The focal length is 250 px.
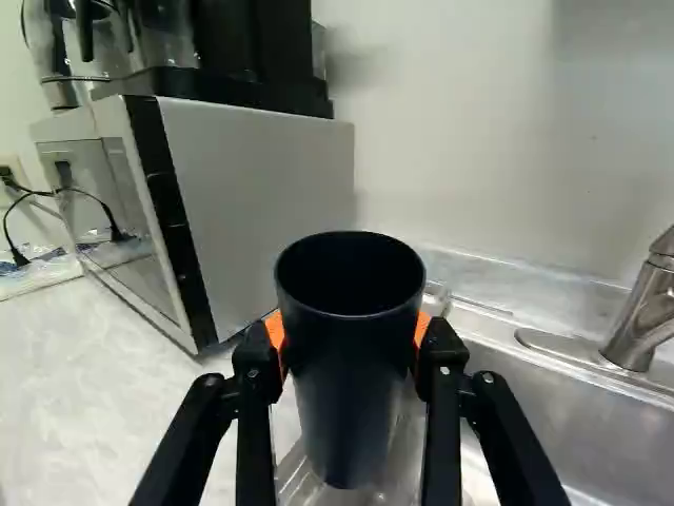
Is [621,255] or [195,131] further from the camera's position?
[621,255]

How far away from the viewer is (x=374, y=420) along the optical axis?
0.414 ft

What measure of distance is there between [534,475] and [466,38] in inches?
21.71

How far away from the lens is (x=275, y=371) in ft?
0.424

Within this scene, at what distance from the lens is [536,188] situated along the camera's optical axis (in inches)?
16.34

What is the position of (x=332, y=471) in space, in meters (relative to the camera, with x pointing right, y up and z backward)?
(-0.009, -0.124, -0.150)

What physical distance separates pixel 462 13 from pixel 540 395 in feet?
1.970

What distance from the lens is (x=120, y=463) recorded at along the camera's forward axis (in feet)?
0.781

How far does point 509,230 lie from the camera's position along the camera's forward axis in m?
0.457

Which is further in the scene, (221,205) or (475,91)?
(475,91)

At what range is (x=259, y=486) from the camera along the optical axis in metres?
0.080

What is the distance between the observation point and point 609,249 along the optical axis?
39.0 cm

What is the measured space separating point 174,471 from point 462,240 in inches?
20.84

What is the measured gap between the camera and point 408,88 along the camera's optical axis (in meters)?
0.463

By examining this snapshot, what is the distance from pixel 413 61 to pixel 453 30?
7.3cm

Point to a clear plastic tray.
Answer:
(405, 454)

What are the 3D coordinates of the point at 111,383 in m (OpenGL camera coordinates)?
(-0.307, -0.152, -0.318)

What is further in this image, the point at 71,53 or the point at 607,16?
the point at 71,53
